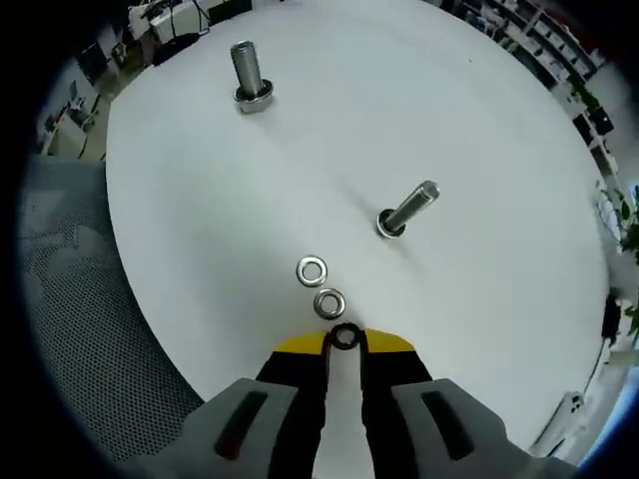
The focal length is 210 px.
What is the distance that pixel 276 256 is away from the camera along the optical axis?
12.9 cm

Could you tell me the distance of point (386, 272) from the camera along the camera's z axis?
132 mm

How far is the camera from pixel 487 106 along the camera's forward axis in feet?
0.63

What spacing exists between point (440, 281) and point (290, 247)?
0.10m

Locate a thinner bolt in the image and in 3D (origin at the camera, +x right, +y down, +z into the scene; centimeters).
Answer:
[407,210], at (3.6, -1.4, 10.1)

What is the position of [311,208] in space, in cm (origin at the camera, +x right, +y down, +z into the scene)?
(-1.6, -2.0, 13.8)

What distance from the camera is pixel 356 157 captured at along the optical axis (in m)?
0.15

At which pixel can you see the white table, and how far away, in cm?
[479, 120], 18.0 cm

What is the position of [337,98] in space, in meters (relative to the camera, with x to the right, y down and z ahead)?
(0.002, -0.129, 0.164)

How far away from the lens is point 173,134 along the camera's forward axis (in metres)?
0.15

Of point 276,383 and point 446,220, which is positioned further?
point 446,220

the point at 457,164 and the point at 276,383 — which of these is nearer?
the point at 276,383

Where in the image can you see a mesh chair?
[80, 329]

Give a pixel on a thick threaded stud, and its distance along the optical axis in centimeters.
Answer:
[247,72], 11.7 centimeters

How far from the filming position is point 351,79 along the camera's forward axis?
6.82 inches

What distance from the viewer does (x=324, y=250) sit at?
0.13 metres

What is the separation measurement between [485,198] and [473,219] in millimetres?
30

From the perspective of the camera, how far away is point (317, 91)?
165mm

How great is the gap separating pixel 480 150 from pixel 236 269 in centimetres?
24.5

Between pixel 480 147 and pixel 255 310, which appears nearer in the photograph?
pixel 255 310

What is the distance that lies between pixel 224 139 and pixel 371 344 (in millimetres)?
183
